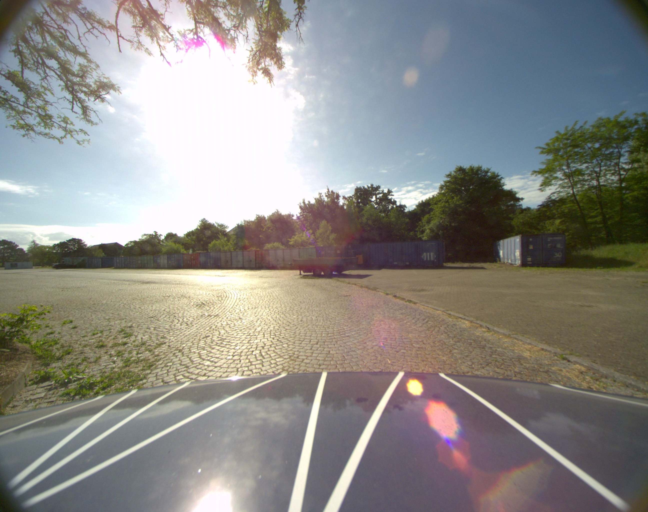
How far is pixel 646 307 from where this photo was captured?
587 centimetres

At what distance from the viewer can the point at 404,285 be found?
37.5 feet

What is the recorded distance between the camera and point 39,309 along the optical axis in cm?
757

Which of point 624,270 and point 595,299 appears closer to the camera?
point 595,299

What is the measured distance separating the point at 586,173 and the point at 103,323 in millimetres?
44139

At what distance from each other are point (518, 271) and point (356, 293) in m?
13.1

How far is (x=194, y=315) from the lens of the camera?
272 inches

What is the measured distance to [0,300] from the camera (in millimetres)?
9612

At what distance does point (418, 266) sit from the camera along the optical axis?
71.8ft

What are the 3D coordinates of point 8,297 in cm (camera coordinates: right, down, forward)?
(-1477, 183, 1061)

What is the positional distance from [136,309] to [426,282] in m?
12.7

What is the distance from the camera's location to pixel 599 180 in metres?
28.2

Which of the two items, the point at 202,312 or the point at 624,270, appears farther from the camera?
the point at 624,270

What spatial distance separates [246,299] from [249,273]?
15.5 m

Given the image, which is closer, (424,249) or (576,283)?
(576,283)

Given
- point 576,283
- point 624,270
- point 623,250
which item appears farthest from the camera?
point 623,250

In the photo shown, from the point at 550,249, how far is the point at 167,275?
3526 centimetres

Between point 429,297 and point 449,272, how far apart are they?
31.9ft

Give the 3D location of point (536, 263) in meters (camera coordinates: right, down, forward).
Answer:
(16.30, 0.41, 17.54)

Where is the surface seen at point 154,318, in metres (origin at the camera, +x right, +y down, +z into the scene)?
(-4.89, 1.73, 6.51)

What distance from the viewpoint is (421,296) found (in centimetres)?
874

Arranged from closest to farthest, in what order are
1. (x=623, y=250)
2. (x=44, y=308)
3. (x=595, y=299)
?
(x=595, y=299) < (x=44, y=308) < (x=623, y=250)

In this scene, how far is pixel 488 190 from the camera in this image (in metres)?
32.7
